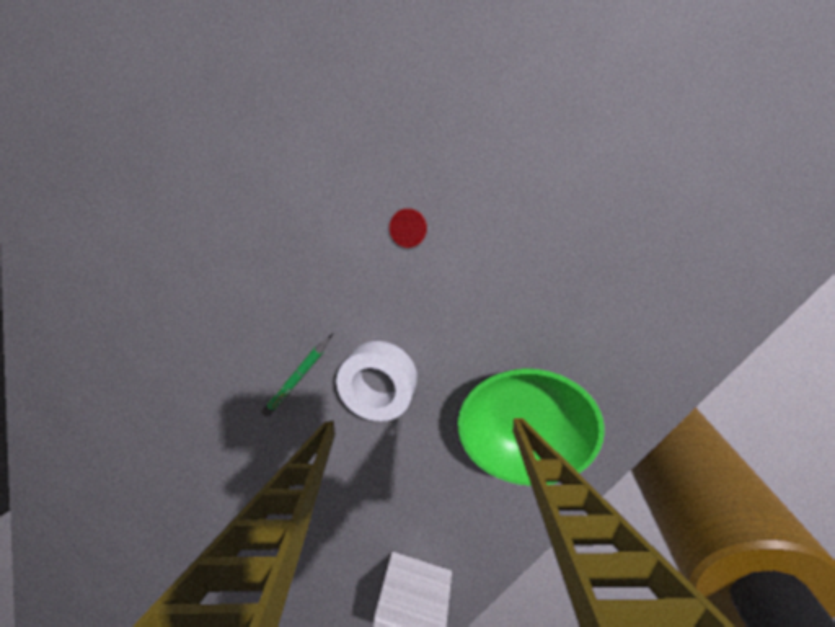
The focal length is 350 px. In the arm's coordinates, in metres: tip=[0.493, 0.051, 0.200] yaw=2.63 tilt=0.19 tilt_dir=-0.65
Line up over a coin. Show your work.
Coin: pixel (408, 227)
Going straight down, the gripper lands at: (455, 311)
Error right in the picture ≈ -0.029 m
Error up in the picture ≈ 0.055 m
Picture right, in the arm's axes = (cos(yaw), sin(yaw)) = (cos(2.63), sin(2.63)) = (-0.872, 0.490)
Picture up, in the arm's axes = (-sin(yaw), cos(yaw)) = (-0.490, -0.872)
Move = error right * picture right + error up * picture up = -0.029 * (-0.872, 0.490) + 0.055 * (-0.490, -0.872) = (-0.002, -0.062) m
Target = tip + move = (0.493, 0.051) + (-0.002, -0.062) = (0.491, -0.011) m
Distance to move = sqrt((-0.002)^2 + (-0.062)^2) = 0.062 m
Lined up already (within 0.02 m)? 0.062 >= 0.02, so no
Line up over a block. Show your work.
Block: pixel (413, 595)
Going straight down, the gripper lands at: (455, 311)
Error right in the picture ≈ -0.028 m
Error up in the picture ≈ -0.240 m
Picture right, in the arm's axes = (cos(yaw), sin(yaw)) = (cos(2.63), sin(2.63)) = (-0.872, 0.490)
Picture up, in the arm's axes = (-sin(yaw), cos(yaw)) = (-0.490, -0.872)
Move = error right * picture right + error up * picture up = -0.028 * (-0.872, 0.490) + (-0.240) * (-0.490, -0.872) = (0.142, 0.196) m
Target = tip + move = (0.493, 0.051) + (0.142, 0.196) = (0.635, 0.247) m
Distance to move = sqrt(0.142^2 + 0.196^2) = 0.242 m
Lined up already (within 0.02 m)? 0.242 >= 0.02, so no
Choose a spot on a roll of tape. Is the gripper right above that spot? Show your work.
Roll of tape: pixel (374, 399)
Going straight down, the gripper lands at: (455, 311)
Error right in the picture ≈ -0.057 m
Error up in the picture ≈ -0.068 m
Picture right, in the arm's axes = (cos(yaw), sin(yaw)) = (cos(2.63), sin(2.63)) = (-0.872, 0.490)
Picture up, in the arm's axes = (-sin(yaw), cos(yaw)) = (-0.490, -0.872)
Move = error right * picture right + error up * picture up = -0.057 * (-0.872, 0.490) + (-0.068) * (-0.490, -0.872) = (0.083, 0.031) m
Target = tip + move = (0.493, 0.051) + (0.083, 0.031) = (0.576, 0.082) m
Distance to move = sqrt(0.083^2 + 0.031^2) = 0.089 m
Lined up (within 0.02 m)? 0.089 >= 0.02, so no
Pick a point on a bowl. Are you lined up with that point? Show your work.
Bowl: pixel (542, 409)
Going straight down, the gripper lands at: (455, 311)
Error right in the picture ≈ 0.061 m
Error up in the picture ≈ -0.066 m
Picture right, in the arm's axes = (cos(yaw), sin(yaw)) = (cos(2.63), sin(2.63)) = (-0.872, 0.490)
Picture up, in the arm's axes = (-sin(yaw), cos(yaw)) = (-0.490, -0.872)
Move = error right * picture right + error up * picture up = 0.061 * (-0.872, 0.490) + (-0.066) * (-0.490, -0.872) = (-0.021, 0.087) m
Target = tip + move = (0.493, 0.051) + (-0.021, 0.087) = (0.472, 0.138) m
Distance to move = sqrt((-0.021)^2 + 0.087^2) = 0.089 m
Lined up (within 0.02 m)? 0.089 >= 0.02, so no
